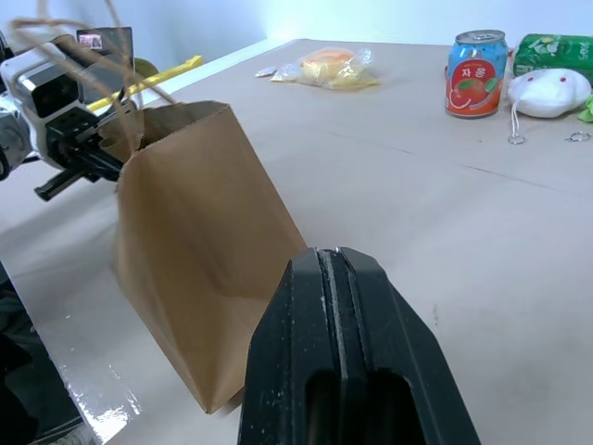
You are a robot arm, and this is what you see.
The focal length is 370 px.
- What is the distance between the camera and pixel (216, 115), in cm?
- approximately 18.7 centimetres
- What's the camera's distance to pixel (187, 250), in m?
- approximately 0.190 metres
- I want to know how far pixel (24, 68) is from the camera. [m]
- approximately 0.264 metres
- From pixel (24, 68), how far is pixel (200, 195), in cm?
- approximately 19.3 centimetres
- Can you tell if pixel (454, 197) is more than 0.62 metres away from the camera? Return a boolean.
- false
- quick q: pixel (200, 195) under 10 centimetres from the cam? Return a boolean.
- false
